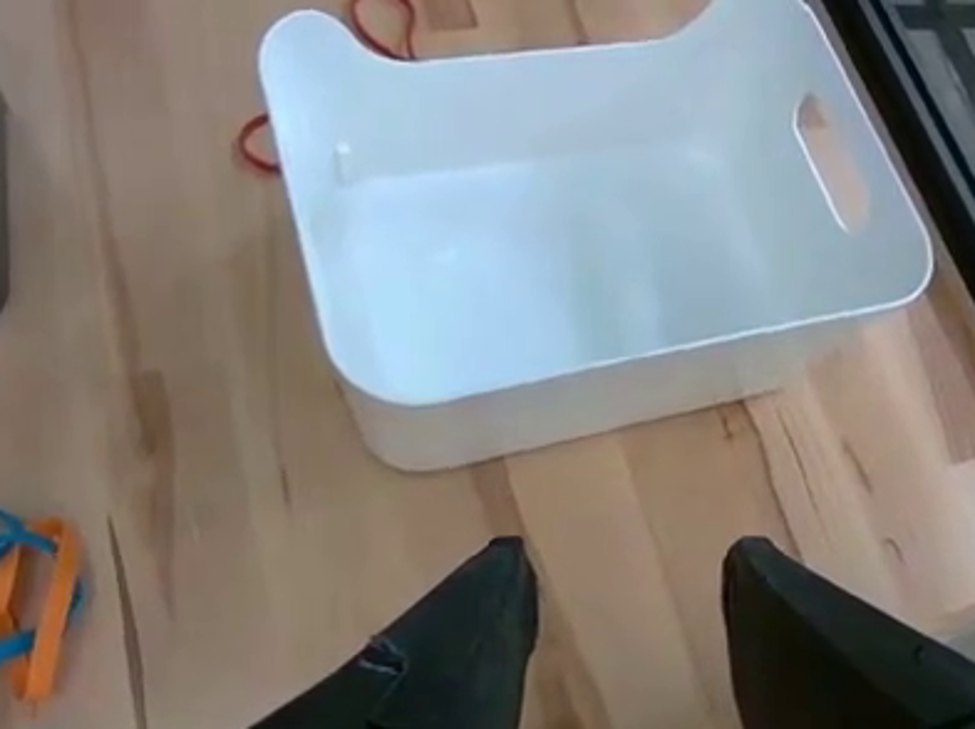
<question>Does pushing the gripper 50 cm ahead make its fingertips undershoot the white basket at (586, 259)?</question>
<answer>No</answer>
<question>does the white basket at (586, 259) sit within 2.3 cm of the gripper's straight-ahead line?</question>
<answer>Yes</answer>
